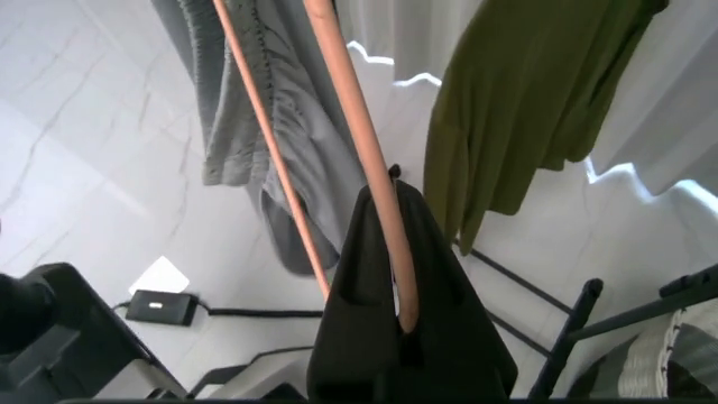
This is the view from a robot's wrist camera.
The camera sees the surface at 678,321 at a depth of 0.60 m.
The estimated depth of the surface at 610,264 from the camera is 1.07 m.
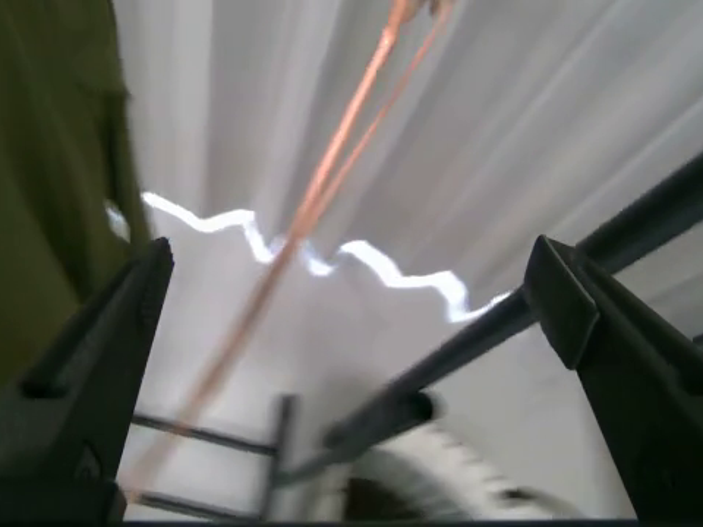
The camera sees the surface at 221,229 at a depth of 1.28 m.
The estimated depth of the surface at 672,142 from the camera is 0.88 m.
